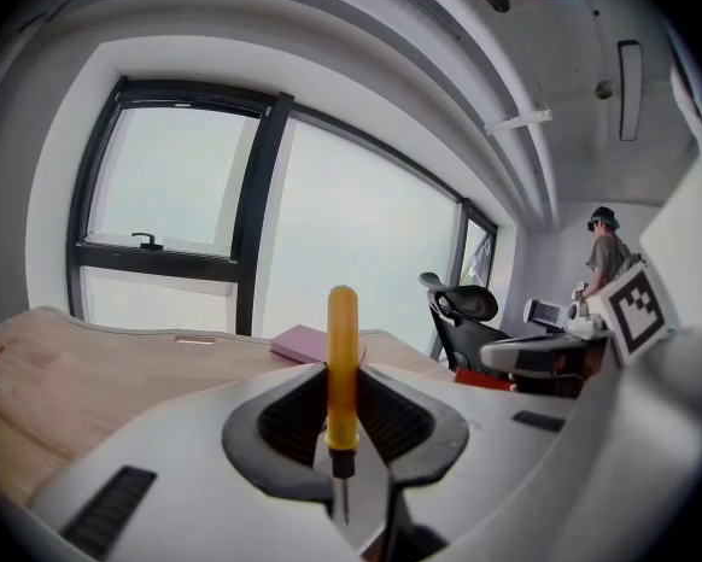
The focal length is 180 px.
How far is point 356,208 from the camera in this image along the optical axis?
3.392ft

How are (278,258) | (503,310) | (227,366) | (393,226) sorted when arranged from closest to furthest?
(227,366) → (278,258) → (393,226) → (503,310)

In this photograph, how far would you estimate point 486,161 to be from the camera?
115.8cm

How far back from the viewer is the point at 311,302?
1.001 metres

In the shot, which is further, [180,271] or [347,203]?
[347,203]

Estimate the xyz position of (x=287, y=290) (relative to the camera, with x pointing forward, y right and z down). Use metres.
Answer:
(0.919, -0.331, 0.049)

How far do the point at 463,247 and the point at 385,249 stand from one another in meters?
0.946

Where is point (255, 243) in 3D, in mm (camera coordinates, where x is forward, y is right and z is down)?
(706, -408, -162)

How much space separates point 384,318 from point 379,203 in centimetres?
80.8

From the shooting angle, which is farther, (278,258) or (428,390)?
(278,258)

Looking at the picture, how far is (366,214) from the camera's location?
1.076 metres

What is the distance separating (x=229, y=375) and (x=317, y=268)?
28.46 inches

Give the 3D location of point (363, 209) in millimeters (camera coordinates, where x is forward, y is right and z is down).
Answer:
(1061, 80, -437)

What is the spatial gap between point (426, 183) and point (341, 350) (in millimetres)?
1583

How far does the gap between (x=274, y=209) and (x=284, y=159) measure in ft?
0.868

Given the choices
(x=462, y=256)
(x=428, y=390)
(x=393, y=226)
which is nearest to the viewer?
(x=428, y=390)

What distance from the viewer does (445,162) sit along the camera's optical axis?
1030 mm

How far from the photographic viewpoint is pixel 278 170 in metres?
0.768

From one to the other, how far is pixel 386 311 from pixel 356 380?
125.4 centimetres

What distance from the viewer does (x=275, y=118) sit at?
62.3 cm

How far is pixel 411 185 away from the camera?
4.032 ft

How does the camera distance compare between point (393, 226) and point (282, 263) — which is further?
point (393, 226)

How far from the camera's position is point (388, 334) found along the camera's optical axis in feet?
2.413
